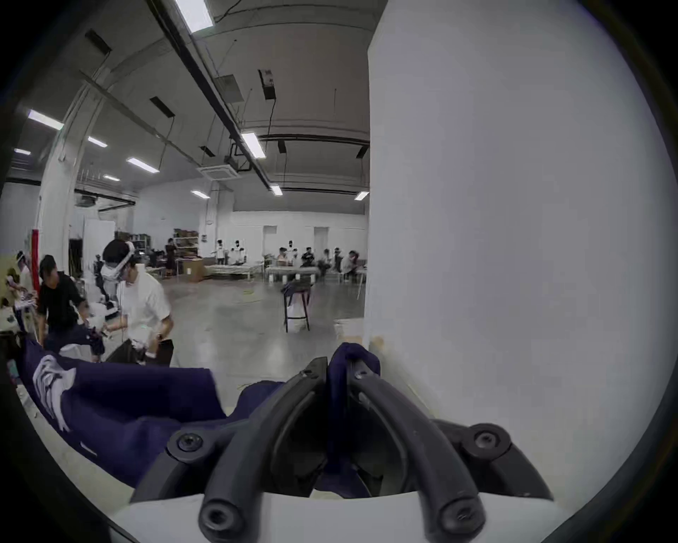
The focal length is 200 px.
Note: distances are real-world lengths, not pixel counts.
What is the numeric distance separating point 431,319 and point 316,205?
8.034 meters

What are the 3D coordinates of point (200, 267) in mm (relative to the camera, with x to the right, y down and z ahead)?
(-5114, -174, 6309)

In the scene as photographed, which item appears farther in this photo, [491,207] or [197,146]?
[197,146]

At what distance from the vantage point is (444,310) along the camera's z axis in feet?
1.654

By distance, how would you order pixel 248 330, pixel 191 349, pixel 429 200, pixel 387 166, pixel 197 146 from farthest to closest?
1. pixel 197 146
2. pixel 248 330
3. pixel 191 349
4. pixel 387 166
5. pixel 429 200

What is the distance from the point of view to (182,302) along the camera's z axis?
12.343 feet

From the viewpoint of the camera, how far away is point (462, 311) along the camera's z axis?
0.428m

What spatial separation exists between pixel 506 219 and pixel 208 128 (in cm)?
764.7

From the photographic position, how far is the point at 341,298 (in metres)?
5.189

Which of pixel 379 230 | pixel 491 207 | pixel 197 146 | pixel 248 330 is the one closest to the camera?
pixel 491 207

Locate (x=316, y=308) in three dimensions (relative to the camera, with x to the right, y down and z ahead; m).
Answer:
(-0.477, 0.771, 4.256)

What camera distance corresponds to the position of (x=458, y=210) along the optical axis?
0.453 metres

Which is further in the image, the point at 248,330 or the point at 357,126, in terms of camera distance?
the point at 357,126

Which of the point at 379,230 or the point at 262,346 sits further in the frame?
the point at 262,346

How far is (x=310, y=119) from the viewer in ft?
15.556

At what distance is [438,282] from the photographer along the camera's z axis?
1.775ft

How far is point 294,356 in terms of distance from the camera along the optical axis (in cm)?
224.3

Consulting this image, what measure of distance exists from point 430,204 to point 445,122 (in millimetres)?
279

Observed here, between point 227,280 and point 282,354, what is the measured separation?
5755mm

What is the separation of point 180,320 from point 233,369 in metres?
1.977

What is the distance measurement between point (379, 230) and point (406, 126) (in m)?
0.551

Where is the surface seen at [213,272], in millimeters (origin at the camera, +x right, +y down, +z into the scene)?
(-4956, -5, 6924)

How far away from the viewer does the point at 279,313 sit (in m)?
3.778
